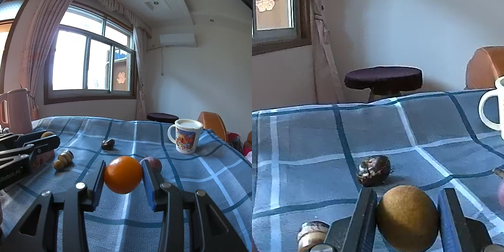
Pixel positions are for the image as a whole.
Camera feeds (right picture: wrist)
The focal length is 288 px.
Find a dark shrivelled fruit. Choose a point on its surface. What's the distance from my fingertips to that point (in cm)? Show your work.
Where the fingertips would meet: at (403, 197), depth ≈ 13.1 cm
Dark shrivelled fruit: at (373, 170), depth ≈ 33.6 cm
Ahead = object depth − fingertip depth = 33.6 − 13.1 = 20.5 cm
Right of the fingertips ≈ -3.6 cm
Down from the fingertips ≈ 2.2 cm
Total distance = √(ahead² + right² + down²) = √(20.5² + (-3.6)² + 2.2²) = 20.9 cm
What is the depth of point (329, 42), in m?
2.466
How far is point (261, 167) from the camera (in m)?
0.355
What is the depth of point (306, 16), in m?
2.260
